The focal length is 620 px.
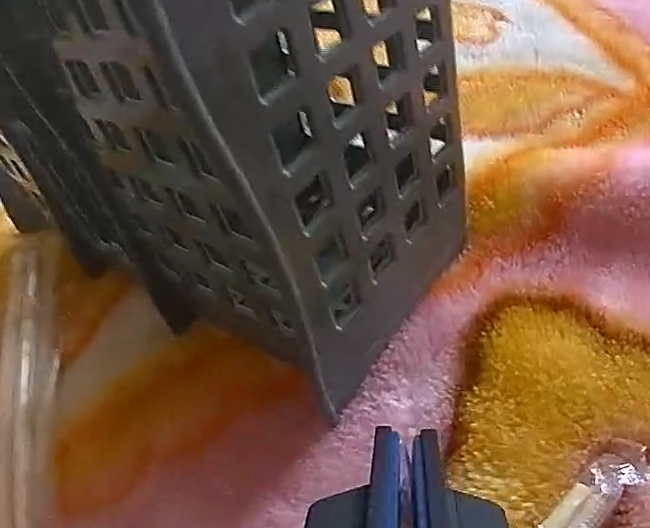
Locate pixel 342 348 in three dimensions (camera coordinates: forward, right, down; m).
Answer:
(0.135, 0.004, 0.019)

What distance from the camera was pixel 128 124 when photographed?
0.106m

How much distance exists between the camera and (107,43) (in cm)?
8.9

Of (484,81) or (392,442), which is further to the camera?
(484,81)

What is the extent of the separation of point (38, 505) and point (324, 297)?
0.095m

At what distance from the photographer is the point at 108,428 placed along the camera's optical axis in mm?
157

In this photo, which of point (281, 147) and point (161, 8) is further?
point (281, 147)

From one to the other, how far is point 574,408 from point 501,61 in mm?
156

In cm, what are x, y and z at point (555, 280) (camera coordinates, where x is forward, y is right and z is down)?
(15.1, 6.0, 0.4)

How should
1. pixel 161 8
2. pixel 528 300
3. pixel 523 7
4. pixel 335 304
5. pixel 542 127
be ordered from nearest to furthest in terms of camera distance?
pixel 161 8 → pixel 335 304 → pixel 528 300 → pixel 542 127 → pixel 523 7

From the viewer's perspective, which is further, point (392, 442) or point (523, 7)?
point (523, 7)

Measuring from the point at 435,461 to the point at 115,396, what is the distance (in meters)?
0.099

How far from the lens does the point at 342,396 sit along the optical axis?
0.462ft

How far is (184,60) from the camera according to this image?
0.078 metres

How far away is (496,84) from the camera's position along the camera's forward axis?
218 millimetres

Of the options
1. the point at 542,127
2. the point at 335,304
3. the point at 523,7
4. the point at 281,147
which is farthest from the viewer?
the point at 523,7

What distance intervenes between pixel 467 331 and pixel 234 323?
0.194ft

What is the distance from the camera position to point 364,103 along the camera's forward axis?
0.113 m

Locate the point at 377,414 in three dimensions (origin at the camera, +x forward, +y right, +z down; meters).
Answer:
(0.139, 0.012, 0.035)

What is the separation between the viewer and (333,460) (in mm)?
134

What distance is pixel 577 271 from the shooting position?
5.96 inches

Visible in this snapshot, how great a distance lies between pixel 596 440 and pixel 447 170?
75mm

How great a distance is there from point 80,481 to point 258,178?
0.102 metres
